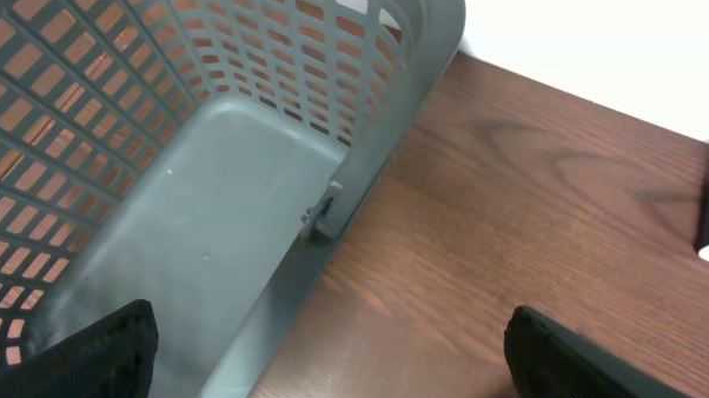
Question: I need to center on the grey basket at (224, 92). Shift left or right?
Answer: left

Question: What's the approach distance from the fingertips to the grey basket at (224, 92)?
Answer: about 0.389m

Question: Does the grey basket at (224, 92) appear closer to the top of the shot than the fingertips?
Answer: yes

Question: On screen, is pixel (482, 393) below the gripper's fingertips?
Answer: yes

